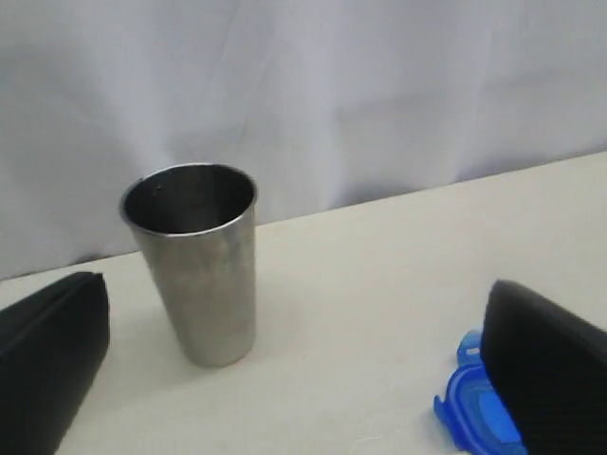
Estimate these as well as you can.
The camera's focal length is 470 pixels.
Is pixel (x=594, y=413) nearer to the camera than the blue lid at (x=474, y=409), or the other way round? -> pixel (x=594, y=413)
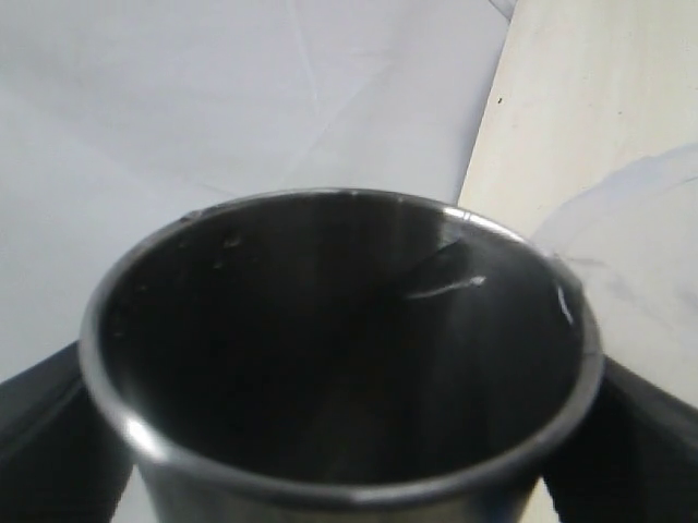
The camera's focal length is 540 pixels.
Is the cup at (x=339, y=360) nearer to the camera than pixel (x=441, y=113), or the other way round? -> the cup at (x=339, y=360)
